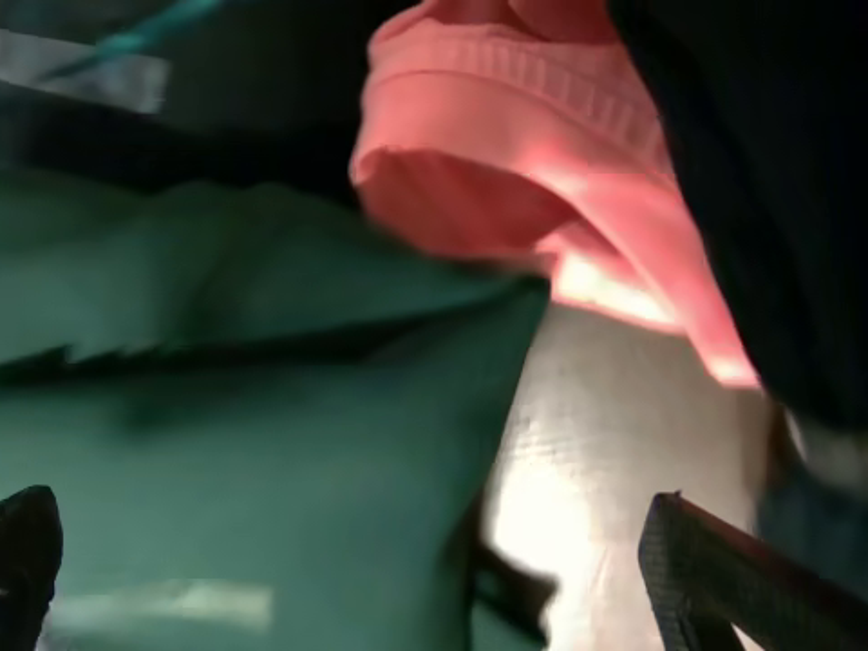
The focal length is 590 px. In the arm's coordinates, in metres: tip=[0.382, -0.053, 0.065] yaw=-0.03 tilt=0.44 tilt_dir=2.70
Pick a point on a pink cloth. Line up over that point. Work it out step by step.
Pink cloth: pixel (537, 147)
Spot straight below the gripper: (460, 386)
Gap right in the picture: about 0.018 m
Gap up in the picture: about 0.062 m
Picture right, in the arm's axes = (cos(yaw), sin(yaw)) = (cos(-0.03), sin(-0.03)) = (1.000, -0.030)
Picture up, in the arm's axes = (-sin(yaw), cos(yaw)) = (0.030, 1.000)
Move = gap right * picture right + gap up * picture up = 0.018 * (1.000, -0.030) + 0.062 * (0.030, 1.000) = (0.020, 0.061) m
Goal = tip + move = (0.382, -0.053) + (0.020, 0.061) = (0.402, 0.008) m
Distance to move = sqrt(0.020^2 + 0.061^2) = 0.064 m
Lined up before moving (within 0.02 m)? 0.064 >= 0.02, so no
